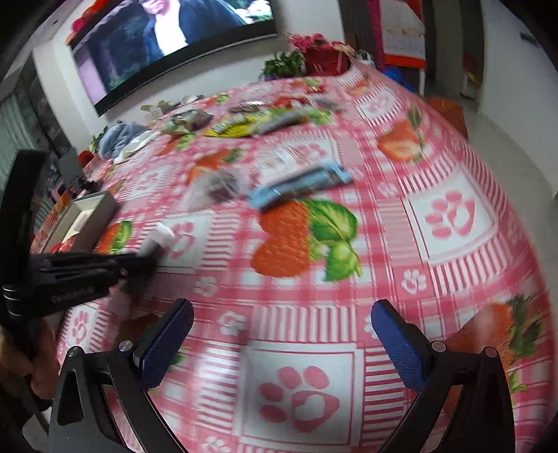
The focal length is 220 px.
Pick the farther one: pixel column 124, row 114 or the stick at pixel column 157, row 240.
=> pixel column 124, row 114
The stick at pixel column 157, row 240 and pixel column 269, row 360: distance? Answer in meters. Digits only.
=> 0.161
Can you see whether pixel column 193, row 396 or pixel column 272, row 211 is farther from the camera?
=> pixel column 272, row 211
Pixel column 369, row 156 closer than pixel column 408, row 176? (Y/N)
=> N.
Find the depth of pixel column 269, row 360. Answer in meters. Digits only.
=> 0.119
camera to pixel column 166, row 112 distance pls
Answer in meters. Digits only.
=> 1.402
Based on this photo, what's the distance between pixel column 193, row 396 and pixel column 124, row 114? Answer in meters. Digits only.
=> 2.415
